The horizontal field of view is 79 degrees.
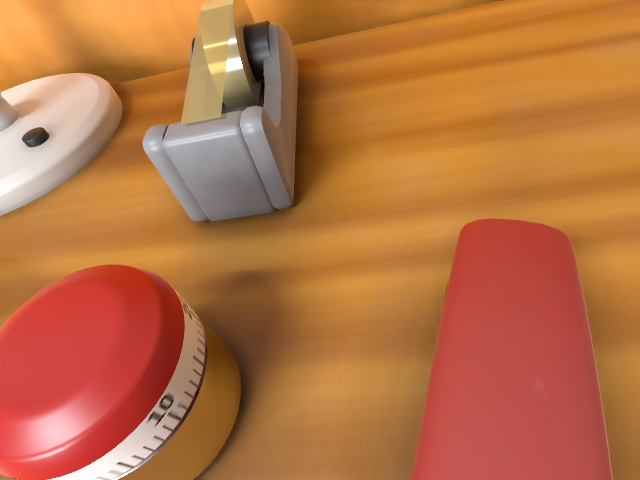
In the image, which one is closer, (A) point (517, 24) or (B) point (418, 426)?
(B) point (418, 426)

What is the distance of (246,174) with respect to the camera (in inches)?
7.29

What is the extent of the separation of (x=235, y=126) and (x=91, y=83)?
22.6cm

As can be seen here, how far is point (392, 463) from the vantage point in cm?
12.6

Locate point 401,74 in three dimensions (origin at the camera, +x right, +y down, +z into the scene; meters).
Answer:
(0.056, -0.114, 0.267)

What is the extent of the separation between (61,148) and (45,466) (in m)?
0.235

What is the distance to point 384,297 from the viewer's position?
16.4 centimetres

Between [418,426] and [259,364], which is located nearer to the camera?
[418,426]

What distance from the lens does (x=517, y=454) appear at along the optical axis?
0.073 meters

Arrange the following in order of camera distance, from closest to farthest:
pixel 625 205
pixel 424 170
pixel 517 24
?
pixel 625 205
pixel 424 170
pixel 517 24

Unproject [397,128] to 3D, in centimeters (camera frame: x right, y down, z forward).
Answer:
(4.6, -6.6, 23.2)

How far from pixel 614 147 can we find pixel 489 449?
18.1 cm

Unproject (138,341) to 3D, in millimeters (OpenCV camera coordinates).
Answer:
(-48, 27, 103)

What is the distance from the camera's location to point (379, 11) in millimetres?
334

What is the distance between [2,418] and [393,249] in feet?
0.472

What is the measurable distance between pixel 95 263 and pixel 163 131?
0.288 ft

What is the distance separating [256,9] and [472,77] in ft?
0.641

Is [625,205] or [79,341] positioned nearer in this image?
[79,341]

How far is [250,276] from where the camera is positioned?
185mm

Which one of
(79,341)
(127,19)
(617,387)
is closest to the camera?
(79,341)

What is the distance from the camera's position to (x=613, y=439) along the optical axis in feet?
0.388

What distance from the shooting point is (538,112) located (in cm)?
21.6

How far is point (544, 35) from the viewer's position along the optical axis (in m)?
0.262
